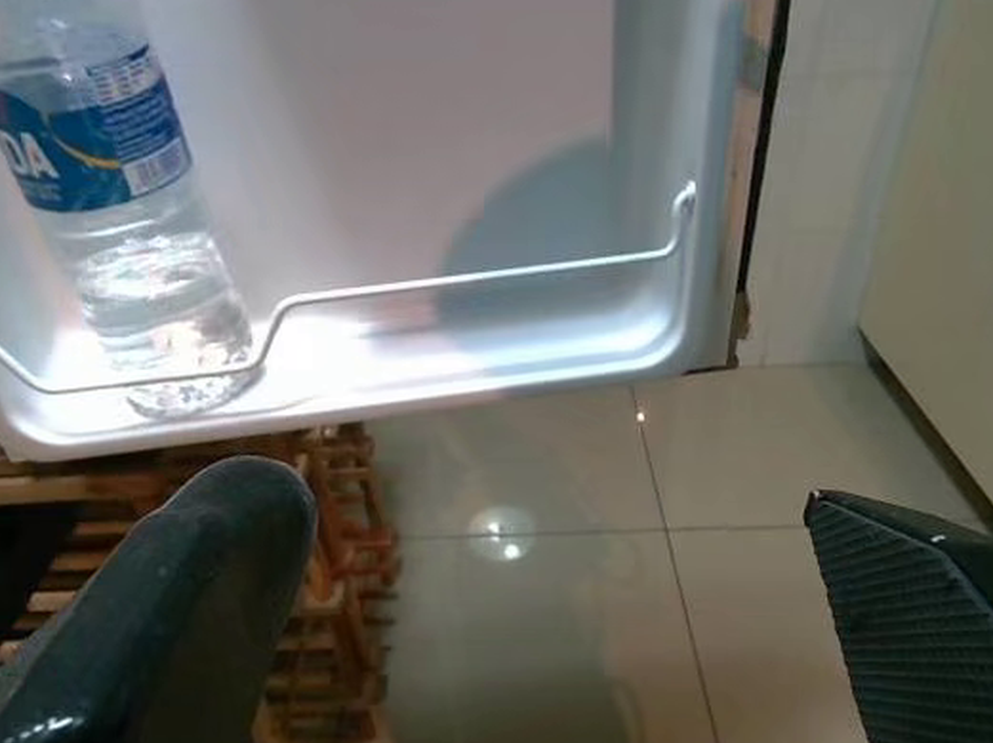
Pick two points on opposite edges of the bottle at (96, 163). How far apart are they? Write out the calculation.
Physical size ≈ 5.5 cm
Endpoints: (22, 189), (182, 135)
Size in the image = √((182 - 22)² + (189 - 135)²) = 169 px
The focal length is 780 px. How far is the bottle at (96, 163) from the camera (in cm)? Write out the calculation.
Distance = focal length × physical size / size in the image = 780 × 5.5 / 169 = 25.4 cm
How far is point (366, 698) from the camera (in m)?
0.869
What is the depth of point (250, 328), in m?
0.346
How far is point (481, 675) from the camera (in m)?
0.942
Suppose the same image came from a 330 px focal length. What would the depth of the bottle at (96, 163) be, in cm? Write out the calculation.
Distance = focal length × physical size / size in the image = 330 × 5.5 / 169 = 10.7 cm
